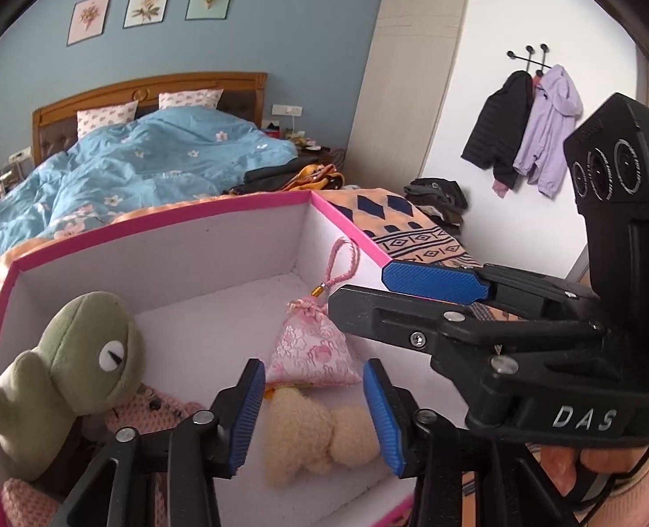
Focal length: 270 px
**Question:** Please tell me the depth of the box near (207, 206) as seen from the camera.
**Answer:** 20.8 centimeters

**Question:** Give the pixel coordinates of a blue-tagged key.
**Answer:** There isn't a blue-tagged key in this view.

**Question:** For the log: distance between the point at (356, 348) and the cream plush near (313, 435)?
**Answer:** 10.7 centimeters

